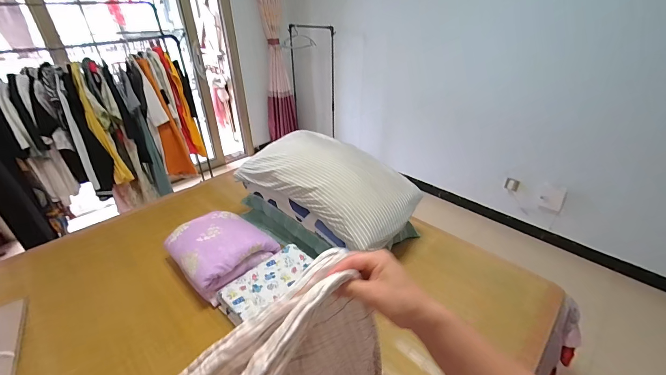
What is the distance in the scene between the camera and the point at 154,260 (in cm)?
129.7

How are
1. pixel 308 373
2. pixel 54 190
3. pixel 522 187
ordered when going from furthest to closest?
pixel 522 187, pixel 54 190, pixel 308 373

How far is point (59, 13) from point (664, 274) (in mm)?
4095

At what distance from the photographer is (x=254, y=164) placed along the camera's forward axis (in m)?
1.27

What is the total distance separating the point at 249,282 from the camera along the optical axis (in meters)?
1.06

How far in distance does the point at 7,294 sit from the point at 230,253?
2.756ft

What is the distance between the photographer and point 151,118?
5.865 ft

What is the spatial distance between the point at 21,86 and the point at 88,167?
45.4 cm

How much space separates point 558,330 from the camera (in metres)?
1.14

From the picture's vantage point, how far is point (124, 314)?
3.271 ft

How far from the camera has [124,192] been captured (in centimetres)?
185.4

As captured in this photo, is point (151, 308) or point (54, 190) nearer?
point (151, 308)

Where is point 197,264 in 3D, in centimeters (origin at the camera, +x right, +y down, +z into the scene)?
(-47.0, 26.7, 104.1)

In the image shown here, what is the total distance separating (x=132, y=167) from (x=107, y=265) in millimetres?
768

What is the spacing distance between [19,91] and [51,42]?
814mm

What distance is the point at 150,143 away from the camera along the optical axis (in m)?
1.86

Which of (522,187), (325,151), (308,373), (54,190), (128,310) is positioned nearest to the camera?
(308,373)

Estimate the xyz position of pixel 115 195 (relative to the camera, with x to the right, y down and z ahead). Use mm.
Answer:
(-1304, 45, 1795)

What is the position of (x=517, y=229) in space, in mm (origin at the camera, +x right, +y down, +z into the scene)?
(1405, 317, 2283)

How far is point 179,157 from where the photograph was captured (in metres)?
1.96

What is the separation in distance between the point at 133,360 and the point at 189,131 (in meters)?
1.45

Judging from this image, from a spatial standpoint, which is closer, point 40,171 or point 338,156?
point 338,156
